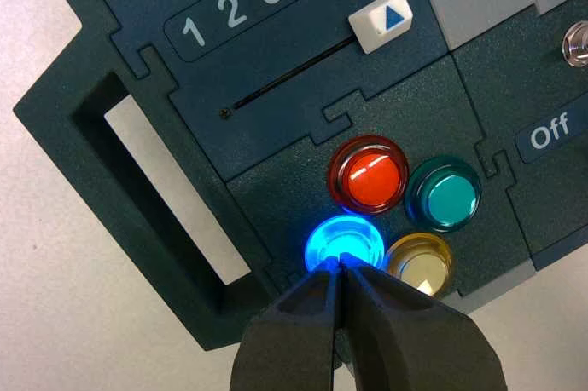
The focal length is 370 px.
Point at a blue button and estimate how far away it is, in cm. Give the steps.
Location: (344, 241)
Opposite edges: (306, 243), (382, 239)
Apparent size = sqrt((382 - 306)^2 + (243 - 239)^2) = 76 px
Actual size ≈ 3.1 cm
Distance from the camera = focal length * actual size / apparent size = 370 * 3.1 / 76 = 15.1 cm
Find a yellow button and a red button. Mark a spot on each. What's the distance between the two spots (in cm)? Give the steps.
Yellow button: at (418, 262), depth ≈ 15.4 cm
Red button: at (369, 175), depth ≈ 14.0 cm
Gap across the image ≈ 4.2 cm
Depth gap = 15.4 - 14.0 = 1.4 cm
Straight-line distance = sqrt(gap across the image^2 + depth gap^2) = sqrt(4.2^2 + 1.4^2) = 4.4 cm
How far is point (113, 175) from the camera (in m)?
0.136
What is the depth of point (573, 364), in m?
0.309
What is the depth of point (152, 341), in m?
0.253
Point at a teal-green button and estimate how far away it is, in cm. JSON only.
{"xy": [443, 195], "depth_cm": 14.6}
